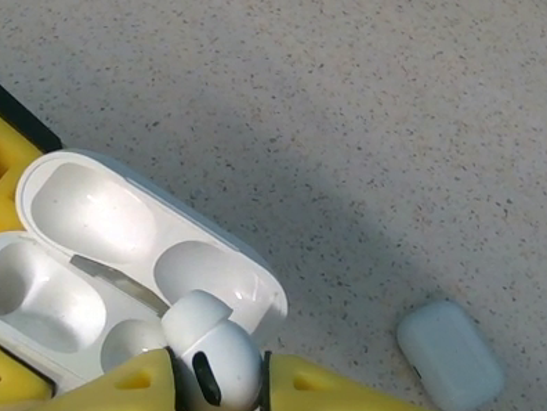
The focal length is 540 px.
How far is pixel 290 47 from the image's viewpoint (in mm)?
437

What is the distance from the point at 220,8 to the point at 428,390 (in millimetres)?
326

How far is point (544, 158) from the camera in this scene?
1.383 ft

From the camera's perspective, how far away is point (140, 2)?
437mm

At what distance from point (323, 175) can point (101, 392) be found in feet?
1.05

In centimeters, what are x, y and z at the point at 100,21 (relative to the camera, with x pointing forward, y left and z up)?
(42.1, 14.0, 14.9)

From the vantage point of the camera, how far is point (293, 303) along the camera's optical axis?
33.8cm

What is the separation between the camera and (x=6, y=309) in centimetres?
10.4

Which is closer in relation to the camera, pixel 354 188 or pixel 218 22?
pixel 354 188

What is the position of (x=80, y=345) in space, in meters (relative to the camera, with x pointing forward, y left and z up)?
(0.104, 0.038, -0.027)

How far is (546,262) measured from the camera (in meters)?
0.38

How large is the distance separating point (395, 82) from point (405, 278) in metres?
0.16

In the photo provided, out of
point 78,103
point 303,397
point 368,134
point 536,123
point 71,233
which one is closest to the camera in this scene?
point 303,397

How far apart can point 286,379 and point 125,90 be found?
1.150 ft

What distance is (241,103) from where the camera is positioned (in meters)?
0.40

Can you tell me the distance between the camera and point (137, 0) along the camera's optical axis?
1.434 feet

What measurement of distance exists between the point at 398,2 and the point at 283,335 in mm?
315

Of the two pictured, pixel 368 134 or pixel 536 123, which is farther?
pixel 536 123

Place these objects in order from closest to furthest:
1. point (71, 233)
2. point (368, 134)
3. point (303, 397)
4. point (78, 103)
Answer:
point (303, 397) < point (71, 233) < point (78, 103) < point (368, 134)

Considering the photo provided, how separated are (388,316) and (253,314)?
25.0 centimetres

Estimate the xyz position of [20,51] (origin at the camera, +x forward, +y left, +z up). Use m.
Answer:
(0.395, 0.196, 0.119)

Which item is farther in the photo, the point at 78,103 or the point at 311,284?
the point at 78,103

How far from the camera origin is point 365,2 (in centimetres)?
47.4
